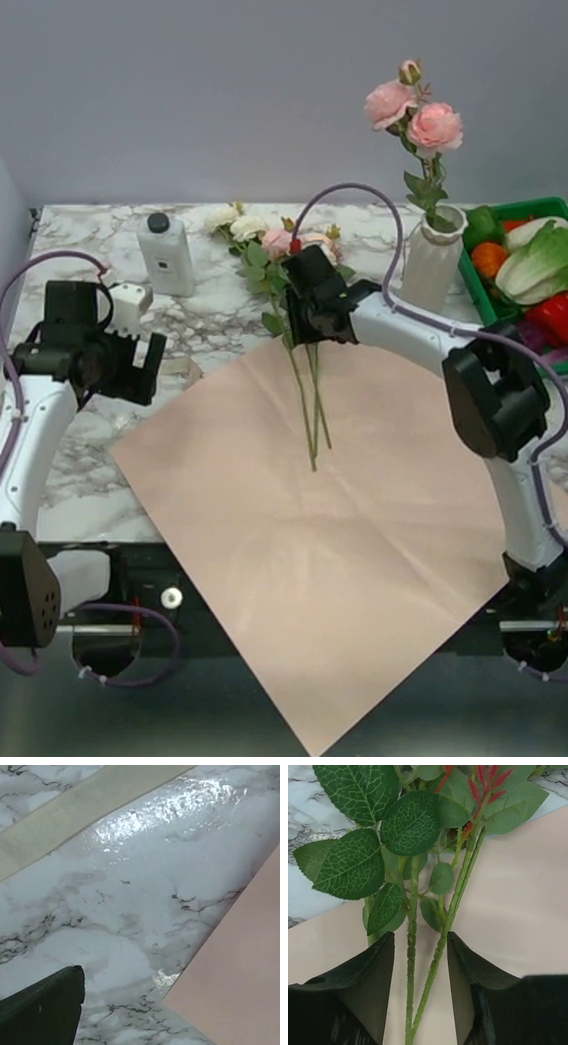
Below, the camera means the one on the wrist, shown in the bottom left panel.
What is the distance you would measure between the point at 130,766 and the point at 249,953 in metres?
0.140

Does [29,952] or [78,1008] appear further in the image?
[29,952]

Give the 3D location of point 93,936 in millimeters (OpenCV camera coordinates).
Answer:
(-30, 22, 288)

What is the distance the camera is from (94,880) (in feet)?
0.920

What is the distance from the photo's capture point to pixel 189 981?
11.01 inches

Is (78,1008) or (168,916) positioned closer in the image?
(78,1008)

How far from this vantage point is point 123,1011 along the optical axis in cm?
29.6

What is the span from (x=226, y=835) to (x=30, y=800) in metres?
0.125

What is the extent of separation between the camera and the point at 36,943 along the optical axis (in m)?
0.297

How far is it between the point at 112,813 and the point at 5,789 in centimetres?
6.8

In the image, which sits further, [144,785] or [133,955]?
[133,955]

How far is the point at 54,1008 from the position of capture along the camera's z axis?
0.129m

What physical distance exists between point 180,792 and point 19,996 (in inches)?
6.98

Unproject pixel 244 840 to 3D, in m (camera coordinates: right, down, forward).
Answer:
(0.066, -0.041, 0.255)

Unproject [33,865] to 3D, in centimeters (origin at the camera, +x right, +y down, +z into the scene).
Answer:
(-6.8, -2.6, 28.6)

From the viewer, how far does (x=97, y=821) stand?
0.272 meters

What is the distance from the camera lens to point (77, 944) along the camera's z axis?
0.292m

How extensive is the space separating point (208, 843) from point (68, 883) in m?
0.096

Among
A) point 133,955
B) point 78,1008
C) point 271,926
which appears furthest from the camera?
point 133,955

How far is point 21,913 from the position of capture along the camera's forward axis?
0.295 m

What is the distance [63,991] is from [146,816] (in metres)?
0.156

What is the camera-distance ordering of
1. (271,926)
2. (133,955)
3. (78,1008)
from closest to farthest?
(78,1008) → (271,926) → (133,955)

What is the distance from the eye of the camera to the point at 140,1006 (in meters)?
0.292
